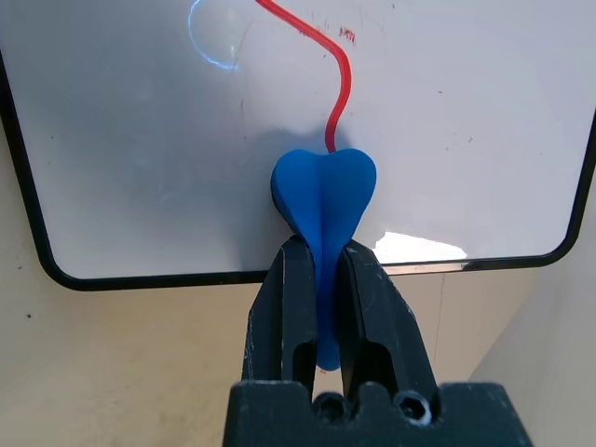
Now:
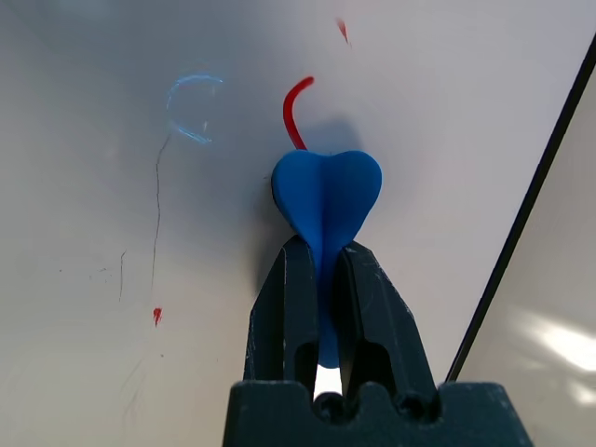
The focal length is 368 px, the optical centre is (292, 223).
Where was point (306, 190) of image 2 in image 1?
moved
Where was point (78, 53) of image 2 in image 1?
out of view
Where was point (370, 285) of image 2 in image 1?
on the gripper
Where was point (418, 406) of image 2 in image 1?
on the gripper
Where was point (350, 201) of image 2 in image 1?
moved
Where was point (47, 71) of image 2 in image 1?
out of view
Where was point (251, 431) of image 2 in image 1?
on the gripper
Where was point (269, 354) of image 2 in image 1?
on the gripper
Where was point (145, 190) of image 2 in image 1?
out of view
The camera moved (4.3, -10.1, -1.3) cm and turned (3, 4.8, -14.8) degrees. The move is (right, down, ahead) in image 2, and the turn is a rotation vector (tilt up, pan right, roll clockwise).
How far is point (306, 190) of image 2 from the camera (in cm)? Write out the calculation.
In image 1: it moved, so can't triangulate
Depth ≈ 11.4 cm
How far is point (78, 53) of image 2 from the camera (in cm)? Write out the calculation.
In image 1: out of view, so can't triangulate
Depth ≈ 10.5 cm
